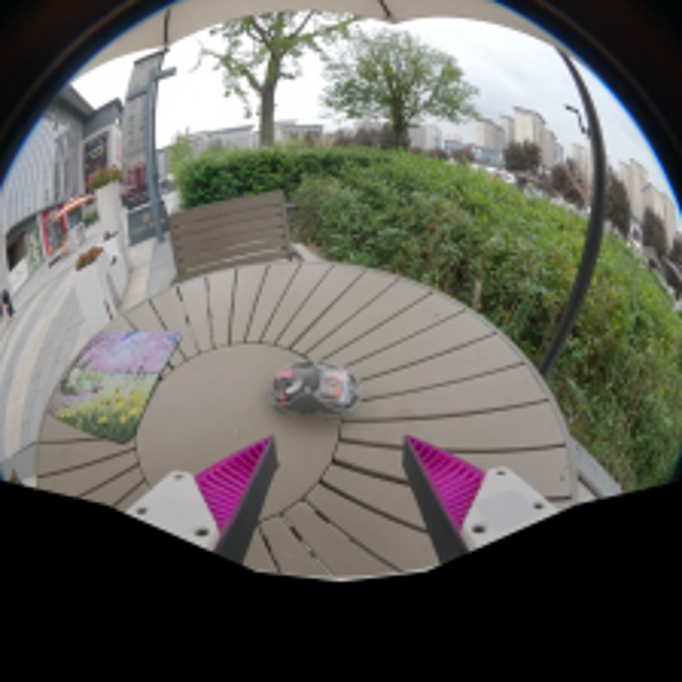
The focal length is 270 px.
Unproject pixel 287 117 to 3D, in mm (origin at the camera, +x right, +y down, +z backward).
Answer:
(-1084, -4496, -3836)

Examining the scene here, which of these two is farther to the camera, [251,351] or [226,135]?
[226,135]

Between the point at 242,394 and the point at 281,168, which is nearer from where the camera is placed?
the point at 242,394

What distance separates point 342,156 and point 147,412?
405.6 cm

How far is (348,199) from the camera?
223.3cm

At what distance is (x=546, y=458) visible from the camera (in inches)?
8.32

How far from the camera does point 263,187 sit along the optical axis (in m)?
2.99

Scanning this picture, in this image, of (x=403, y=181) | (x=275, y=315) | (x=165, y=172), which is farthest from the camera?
(x=165, y=172)

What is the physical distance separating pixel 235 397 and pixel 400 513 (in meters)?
0.22

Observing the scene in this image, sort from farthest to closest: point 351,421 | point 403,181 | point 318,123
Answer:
1. point 318,123
2. point 403,181
3. point 351,421

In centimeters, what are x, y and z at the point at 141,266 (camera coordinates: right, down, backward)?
(-267.9, -98.7, -270.7)

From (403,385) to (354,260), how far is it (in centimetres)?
210.9

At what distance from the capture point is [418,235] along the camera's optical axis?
6.092 feet

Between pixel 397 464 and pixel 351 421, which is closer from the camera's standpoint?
pixel 397 464

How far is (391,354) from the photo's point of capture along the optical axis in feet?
1.16

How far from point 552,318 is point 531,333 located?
0.637ft

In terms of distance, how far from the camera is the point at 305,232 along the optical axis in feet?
8.99

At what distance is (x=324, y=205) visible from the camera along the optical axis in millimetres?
2386

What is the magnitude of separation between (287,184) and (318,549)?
12.569 feet

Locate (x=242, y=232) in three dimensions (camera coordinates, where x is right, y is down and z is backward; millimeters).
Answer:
(-403, -435, -969)

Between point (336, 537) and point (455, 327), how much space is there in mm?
346

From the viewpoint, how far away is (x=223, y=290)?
49.4cm

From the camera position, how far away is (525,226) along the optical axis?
1410mm
